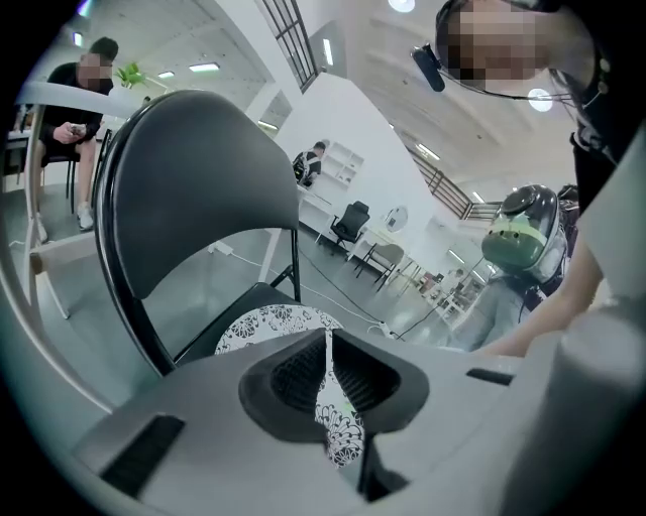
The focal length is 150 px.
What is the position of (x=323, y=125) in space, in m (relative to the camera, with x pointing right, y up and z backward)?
(-0.016, 2.539, -2.417)

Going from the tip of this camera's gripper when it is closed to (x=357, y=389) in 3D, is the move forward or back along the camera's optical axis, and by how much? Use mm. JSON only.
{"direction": "back", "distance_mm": 35}

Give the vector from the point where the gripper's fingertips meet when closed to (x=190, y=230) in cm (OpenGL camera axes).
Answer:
(-13.7, 7.8, -0.8)

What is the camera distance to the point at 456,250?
3515 millimetres

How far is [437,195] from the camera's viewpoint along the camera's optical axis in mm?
3707

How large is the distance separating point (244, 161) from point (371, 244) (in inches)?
109.85

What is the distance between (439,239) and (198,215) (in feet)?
15.154

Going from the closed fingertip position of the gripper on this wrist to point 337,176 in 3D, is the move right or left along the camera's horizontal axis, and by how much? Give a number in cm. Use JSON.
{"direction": "right", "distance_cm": 24.6}

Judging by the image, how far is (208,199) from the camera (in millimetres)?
132

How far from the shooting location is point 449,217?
369.0cm

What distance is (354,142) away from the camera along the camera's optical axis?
8.112ft

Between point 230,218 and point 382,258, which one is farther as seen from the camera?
point 382,258

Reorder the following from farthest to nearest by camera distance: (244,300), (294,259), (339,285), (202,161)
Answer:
(339,285) → (294,259) → (244,300) → (202,161)

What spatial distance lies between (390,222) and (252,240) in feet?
8.489

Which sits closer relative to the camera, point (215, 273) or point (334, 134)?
point (215, 273)

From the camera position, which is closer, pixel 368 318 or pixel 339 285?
pixel 368 318

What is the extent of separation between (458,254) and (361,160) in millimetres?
3726

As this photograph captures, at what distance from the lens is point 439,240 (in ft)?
11.365

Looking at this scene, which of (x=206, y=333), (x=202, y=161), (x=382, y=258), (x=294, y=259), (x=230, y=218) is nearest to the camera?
(x=202, y=161)

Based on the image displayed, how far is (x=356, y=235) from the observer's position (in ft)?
9.200

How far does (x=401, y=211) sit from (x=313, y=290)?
2.508 m

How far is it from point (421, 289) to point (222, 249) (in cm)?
443.9

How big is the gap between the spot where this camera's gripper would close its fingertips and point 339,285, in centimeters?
180.7

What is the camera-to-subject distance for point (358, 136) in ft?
7.971

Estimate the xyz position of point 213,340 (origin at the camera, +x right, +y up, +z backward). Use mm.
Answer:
(-223, -170, -243)

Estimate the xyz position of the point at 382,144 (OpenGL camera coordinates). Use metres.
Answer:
(1.111, 2.153, -2.446)

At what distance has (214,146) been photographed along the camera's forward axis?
0.118 metres
